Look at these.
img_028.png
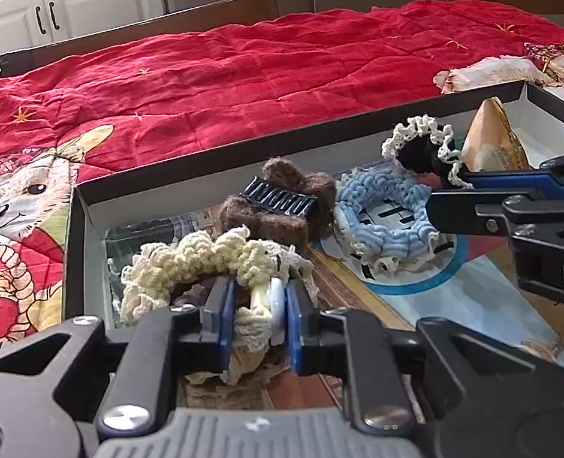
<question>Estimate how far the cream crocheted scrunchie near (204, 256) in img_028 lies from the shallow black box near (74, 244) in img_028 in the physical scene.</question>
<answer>71 mm</answer>
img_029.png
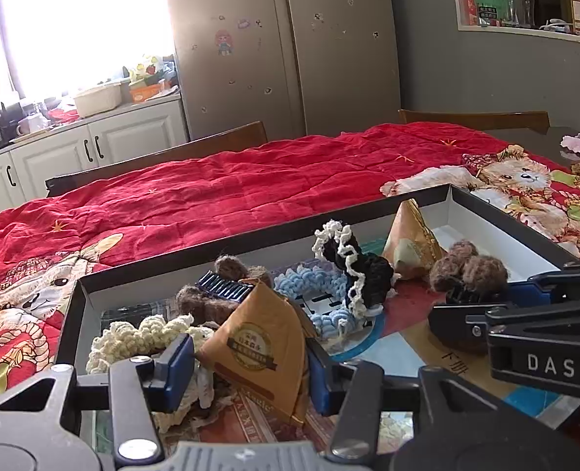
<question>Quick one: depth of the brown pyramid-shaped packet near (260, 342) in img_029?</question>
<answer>128 mm</answer>
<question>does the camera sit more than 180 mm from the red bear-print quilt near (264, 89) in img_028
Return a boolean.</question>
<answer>true</answer>
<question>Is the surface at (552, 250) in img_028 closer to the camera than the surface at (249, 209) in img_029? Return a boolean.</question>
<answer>true</answer>
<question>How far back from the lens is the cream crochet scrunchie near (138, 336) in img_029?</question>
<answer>171 mm</answer>
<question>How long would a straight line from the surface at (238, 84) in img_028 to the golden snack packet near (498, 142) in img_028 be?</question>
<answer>250 mm</answer>
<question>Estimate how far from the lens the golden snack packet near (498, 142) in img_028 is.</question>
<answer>227 mm</answer>
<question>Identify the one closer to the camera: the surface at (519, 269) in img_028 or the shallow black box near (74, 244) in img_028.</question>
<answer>the surface at (519, 269) in img_028</answer>
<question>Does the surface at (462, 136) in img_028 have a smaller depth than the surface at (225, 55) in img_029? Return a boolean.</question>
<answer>true</answer>
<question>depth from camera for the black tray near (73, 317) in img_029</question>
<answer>199 mm</answer>
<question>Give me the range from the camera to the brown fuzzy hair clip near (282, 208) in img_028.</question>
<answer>205 mm</answer>
